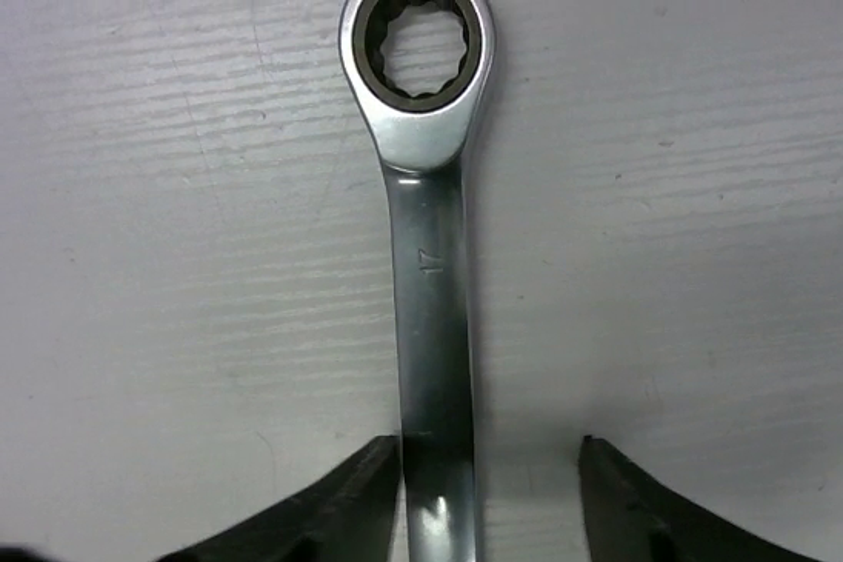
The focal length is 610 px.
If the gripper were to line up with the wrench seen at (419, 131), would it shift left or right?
Left for the wrench seen at (419, 131).
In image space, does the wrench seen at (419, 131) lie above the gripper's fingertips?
Yes.
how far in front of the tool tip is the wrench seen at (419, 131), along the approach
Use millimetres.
37 millimetres forward.
